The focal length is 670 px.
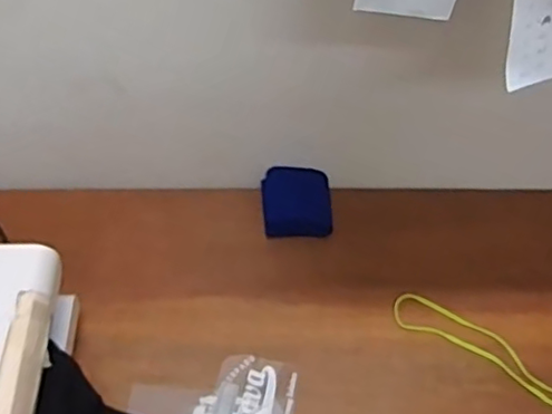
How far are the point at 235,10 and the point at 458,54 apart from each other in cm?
36.9

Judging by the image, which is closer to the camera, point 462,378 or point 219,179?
point 462,378

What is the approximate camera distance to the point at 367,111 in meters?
1.133

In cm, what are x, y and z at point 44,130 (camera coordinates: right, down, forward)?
(-38.1, -12.7, 110.9)

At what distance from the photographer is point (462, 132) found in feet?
3.710

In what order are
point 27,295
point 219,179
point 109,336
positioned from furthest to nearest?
1. point 219,179
2. point 109,336
3. point 27,295

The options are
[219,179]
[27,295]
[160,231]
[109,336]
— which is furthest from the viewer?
[219,179]

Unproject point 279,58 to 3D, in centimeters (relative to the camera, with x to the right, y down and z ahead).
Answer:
(0.6, -24.7, 111.1)

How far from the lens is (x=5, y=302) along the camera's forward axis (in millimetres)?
759

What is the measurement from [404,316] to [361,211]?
0.217 metres

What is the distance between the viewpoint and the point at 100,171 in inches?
45.12

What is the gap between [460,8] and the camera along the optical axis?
1.049 meters

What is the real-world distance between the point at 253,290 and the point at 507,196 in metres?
0.486

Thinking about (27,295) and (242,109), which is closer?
(27,295)

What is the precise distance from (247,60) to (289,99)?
0.317 ft

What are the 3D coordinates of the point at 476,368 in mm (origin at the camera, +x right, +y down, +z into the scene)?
(286, 230, 941)

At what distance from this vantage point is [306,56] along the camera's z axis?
3.637ft

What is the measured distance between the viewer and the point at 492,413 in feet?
2.955

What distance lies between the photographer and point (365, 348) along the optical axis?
95.0cm

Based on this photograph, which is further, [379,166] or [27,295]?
[379,166]

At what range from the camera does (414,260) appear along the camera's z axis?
1052 mm

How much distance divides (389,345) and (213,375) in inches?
10.00

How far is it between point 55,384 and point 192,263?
0.898ft
